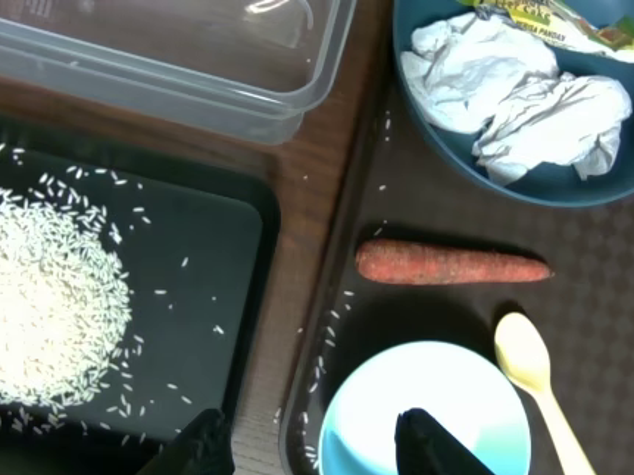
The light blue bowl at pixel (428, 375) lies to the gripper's right.
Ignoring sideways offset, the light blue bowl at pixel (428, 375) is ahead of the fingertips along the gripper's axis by 6.4 inches.
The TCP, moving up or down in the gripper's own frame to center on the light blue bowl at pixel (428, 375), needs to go 4.6 inches down.
